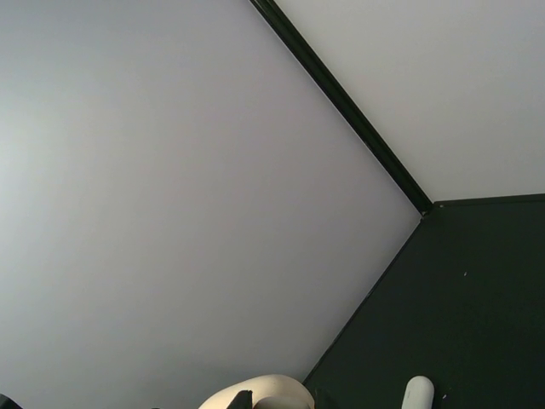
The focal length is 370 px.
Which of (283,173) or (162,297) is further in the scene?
(283,173)

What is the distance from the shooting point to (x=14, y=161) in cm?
60.8

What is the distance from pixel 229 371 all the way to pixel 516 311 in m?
0.510

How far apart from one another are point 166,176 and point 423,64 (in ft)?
1.665

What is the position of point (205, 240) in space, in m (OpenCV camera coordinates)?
(-0.130, 0.071, 0.722)

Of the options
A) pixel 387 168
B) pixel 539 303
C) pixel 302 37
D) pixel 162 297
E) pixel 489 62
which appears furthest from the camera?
pixel 387 168

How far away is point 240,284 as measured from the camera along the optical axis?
74.3 cm

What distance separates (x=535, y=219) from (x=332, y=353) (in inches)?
17.37

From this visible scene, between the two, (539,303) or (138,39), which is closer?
(539,303)

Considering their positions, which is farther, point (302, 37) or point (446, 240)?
point (302, 37)

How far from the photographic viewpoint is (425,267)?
73.2cm

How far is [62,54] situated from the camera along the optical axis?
645 millimetres

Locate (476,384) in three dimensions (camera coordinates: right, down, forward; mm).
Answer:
(271, 239, 481)

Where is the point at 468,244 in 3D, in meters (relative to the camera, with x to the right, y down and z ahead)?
(0.373, 0.075, 0.693)

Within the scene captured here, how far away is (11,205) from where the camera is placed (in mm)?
602

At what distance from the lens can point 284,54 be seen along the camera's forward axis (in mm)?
816

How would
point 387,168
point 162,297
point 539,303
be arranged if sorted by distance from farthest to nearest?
point 387,168 > point 162,297 > point 539,303

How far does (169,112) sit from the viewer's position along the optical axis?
27.97 inches

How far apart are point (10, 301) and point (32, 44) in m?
0.431

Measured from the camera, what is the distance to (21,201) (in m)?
0.608

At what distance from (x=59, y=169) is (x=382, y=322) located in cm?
64.7

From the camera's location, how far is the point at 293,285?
0.786m

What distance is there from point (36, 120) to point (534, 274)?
83.5 cm
